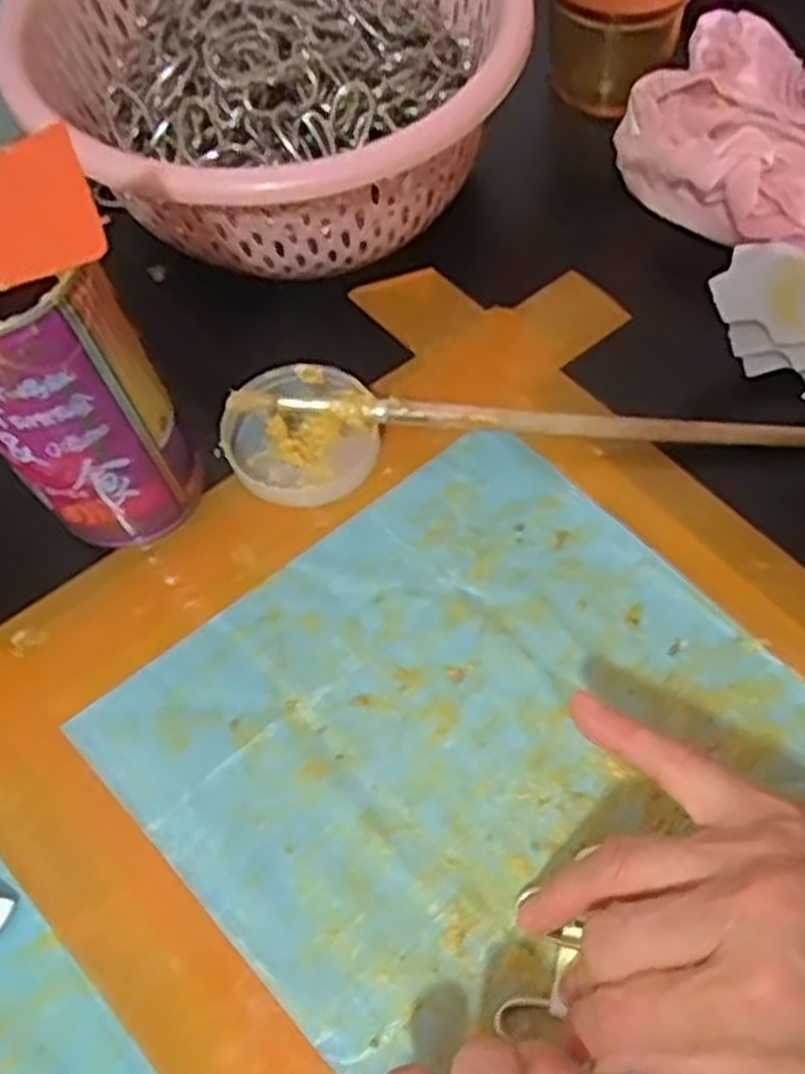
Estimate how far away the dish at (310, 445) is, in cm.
38.3
